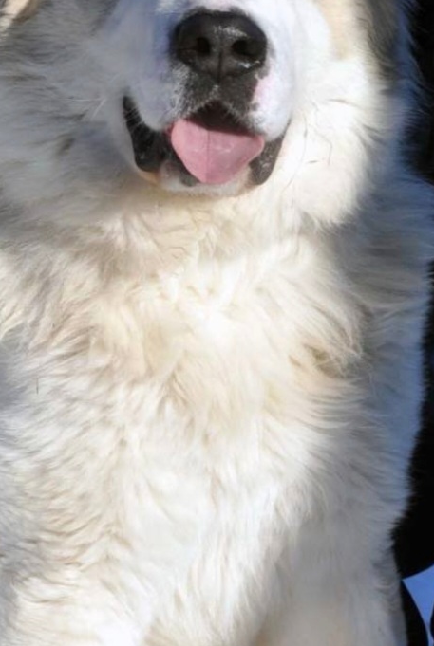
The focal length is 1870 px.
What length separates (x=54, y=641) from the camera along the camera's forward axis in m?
2.30

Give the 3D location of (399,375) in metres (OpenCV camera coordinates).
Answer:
(0.25, 0.07, 2.56)

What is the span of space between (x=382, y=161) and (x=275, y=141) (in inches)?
10.3

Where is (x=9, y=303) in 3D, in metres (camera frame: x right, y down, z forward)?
(-0.27, -0.03, 2.45)

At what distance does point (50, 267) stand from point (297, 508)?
1.49ft

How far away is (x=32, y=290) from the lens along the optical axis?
8.06 ft

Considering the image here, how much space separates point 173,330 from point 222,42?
388 mm

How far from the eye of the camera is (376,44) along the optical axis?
104 inches

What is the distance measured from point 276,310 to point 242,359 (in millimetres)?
104

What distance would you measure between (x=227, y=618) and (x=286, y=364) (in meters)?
0.34

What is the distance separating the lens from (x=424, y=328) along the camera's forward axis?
265cm

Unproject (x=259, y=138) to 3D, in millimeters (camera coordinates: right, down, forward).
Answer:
(54, -233, 2376)

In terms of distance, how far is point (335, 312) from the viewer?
253 centimetres

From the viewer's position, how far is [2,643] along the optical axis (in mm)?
2313

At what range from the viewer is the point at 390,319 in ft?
8.44

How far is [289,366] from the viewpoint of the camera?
96.9 inches

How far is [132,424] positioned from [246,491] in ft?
0.56

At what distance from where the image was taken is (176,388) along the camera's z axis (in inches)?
93.5
